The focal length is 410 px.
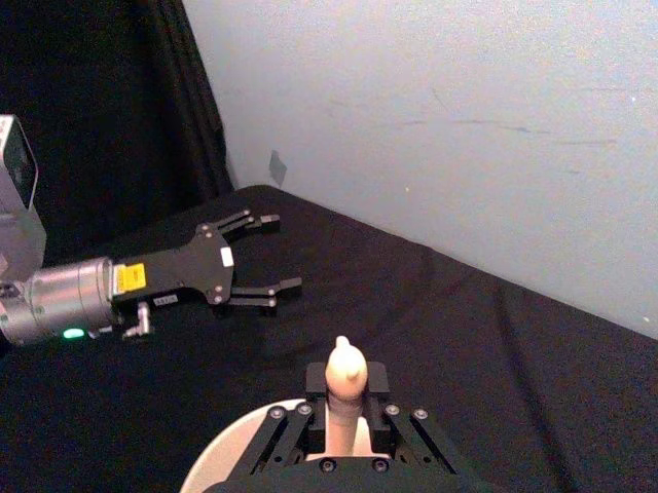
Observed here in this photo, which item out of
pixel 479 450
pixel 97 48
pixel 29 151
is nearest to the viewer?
pixel 29 151

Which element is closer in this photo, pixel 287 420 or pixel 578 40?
pixel 287 420

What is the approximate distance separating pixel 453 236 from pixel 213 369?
12.77 inches

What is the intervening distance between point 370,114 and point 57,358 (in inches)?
19.18

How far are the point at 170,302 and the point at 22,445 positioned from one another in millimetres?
210

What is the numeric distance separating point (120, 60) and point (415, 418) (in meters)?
0.88

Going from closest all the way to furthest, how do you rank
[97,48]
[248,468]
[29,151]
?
[248,468] < [29,151] < [97,48]

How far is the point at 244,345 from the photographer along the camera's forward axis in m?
0.44

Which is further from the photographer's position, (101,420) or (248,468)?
(101,420)

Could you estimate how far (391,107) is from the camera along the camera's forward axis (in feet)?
1.64

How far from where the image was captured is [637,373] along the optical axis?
1.098ft

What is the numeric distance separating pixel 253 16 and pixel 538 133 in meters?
0.48

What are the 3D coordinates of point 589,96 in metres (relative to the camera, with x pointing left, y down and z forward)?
(-0.217, -0.125, 0.331)

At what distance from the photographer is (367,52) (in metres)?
0.49

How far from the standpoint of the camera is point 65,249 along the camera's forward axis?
807 millimetres

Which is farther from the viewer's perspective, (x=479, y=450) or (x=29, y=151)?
(x=479, y=450)

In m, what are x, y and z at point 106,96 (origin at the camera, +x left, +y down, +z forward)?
(0.426, -0.292, 0.776)

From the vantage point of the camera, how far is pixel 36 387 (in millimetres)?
433

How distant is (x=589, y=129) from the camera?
34.2 centimetres

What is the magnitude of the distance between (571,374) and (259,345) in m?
0.30

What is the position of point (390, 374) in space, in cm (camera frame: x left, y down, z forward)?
(-5.9, 11.9, 37.6)

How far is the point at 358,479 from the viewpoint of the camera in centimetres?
9.4

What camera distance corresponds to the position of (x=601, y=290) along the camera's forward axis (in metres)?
0.39
